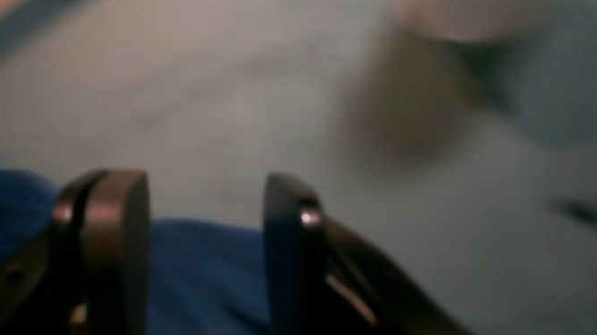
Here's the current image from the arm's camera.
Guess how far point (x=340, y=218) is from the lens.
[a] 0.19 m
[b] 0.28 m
[b]
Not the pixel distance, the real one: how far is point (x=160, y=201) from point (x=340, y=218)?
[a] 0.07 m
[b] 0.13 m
[b]
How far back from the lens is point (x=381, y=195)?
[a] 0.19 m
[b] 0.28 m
[b]
